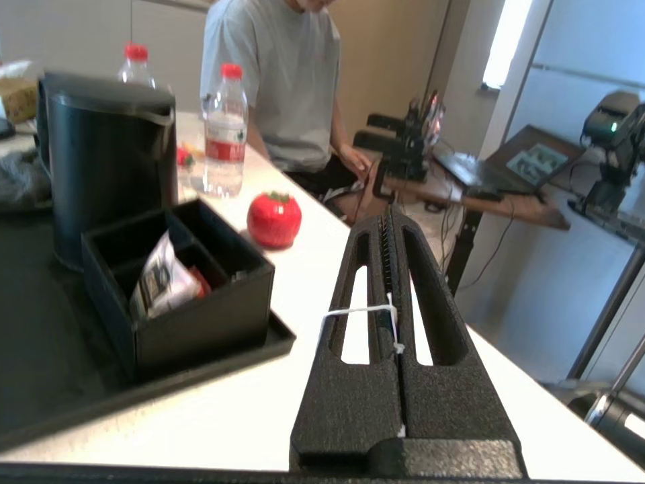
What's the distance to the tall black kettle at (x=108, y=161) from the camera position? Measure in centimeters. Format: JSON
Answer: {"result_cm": 43.6}
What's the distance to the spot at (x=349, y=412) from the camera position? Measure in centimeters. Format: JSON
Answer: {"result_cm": 7.0}
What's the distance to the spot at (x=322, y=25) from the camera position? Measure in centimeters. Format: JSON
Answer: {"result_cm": 138.3}
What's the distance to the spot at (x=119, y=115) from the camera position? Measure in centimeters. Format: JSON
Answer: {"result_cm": 42.0}
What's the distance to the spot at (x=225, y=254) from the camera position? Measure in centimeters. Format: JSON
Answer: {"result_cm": 43.7}
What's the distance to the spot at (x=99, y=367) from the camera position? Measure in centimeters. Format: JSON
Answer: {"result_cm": 36.1}
